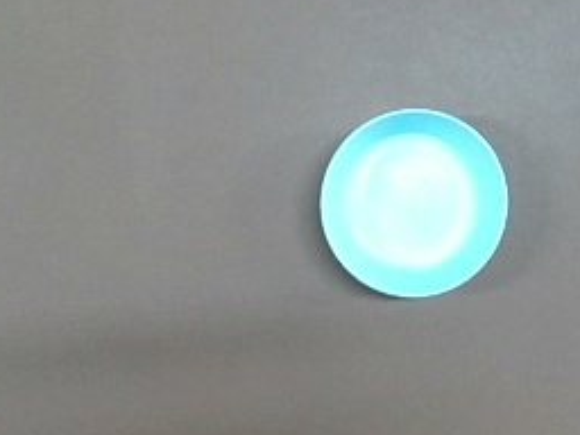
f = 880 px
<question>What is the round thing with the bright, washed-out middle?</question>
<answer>A light blue bowl or dish</answer>
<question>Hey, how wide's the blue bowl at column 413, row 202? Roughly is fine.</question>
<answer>The width of the blue bowl at column 413, row 202 is 0.12 m.</answer>
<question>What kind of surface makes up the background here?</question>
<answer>It's a plain, smooth-looking grey surface with some soft shadows.</answer>
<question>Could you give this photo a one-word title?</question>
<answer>Solitude</answer>
